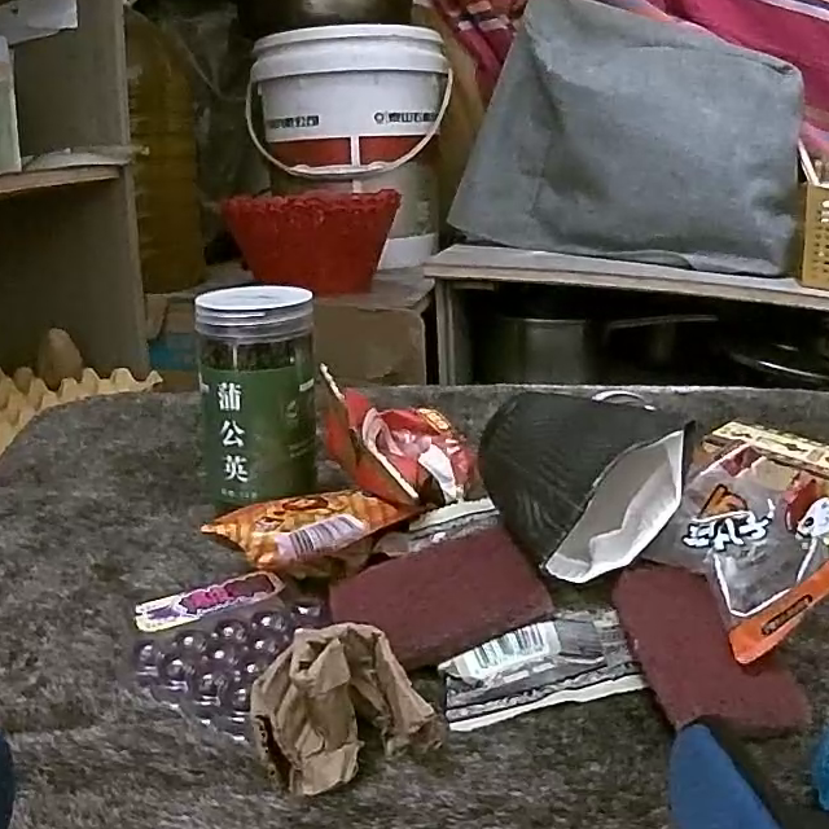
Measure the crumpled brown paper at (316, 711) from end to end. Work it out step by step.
Physical size ~ 5.2 cm
Edges: (258, 741), (402, 668)
Size in pixels = sqrt((402 - 258)**2 + (741 - 668)**2) = 161 px
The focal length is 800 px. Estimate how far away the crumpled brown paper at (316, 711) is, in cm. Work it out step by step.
Depth = focal length * physical size / size in pixels = 800 * 5.2 / 161 = 25.8 cm
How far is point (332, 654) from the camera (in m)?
0.252
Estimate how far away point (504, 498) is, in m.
0.323
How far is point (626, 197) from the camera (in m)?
0.946
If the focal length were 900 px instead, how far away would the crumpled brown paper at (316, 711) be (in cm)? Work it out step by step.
Depth = focal length * physical size / size in pixels = 900 * 5.2 / 161 = 29.1 cm
